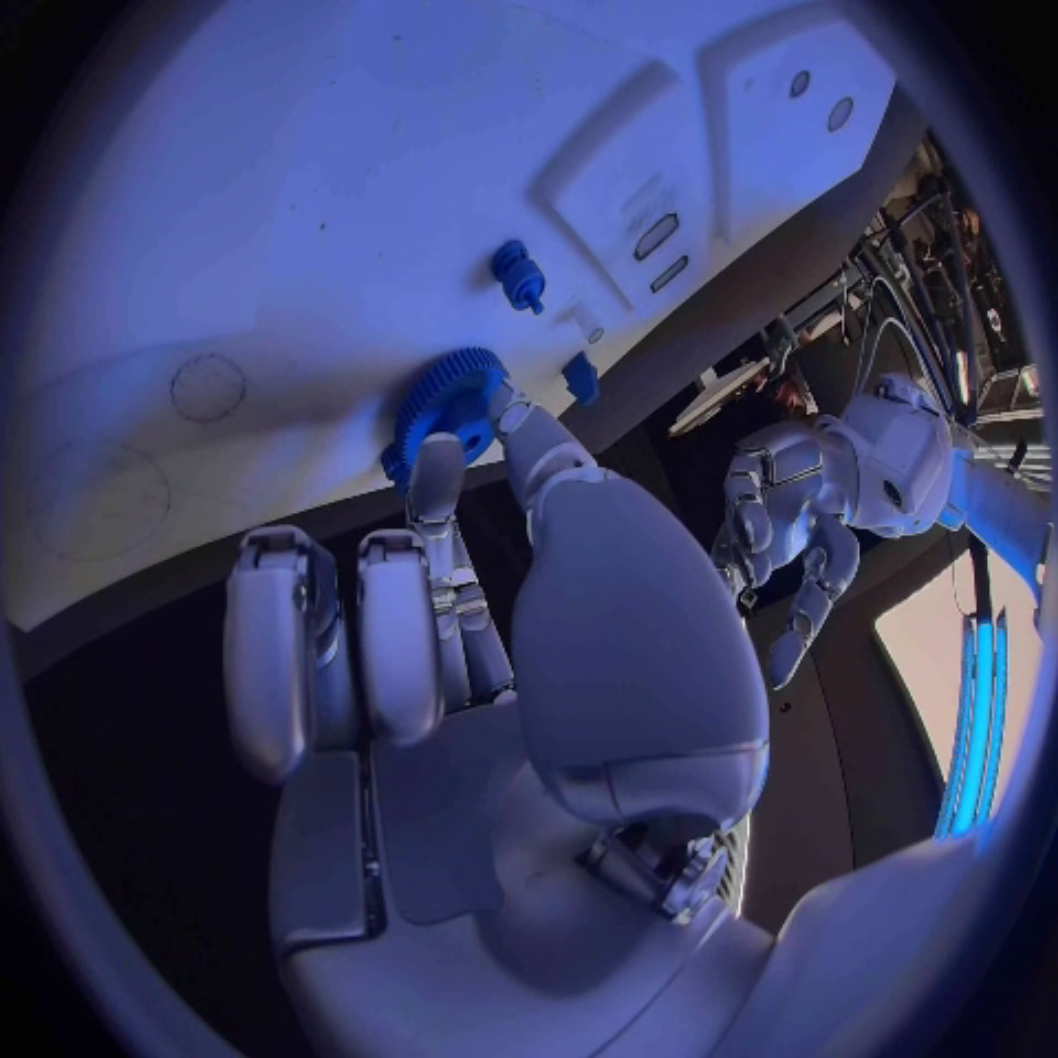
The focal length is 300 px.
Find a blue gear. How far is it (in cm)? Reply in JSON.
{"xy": [452, 395], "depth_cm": 11.8}
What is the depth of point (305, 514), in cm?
14.7
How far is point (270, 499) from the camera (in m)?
0.11
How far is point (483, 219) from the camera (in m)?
0.07
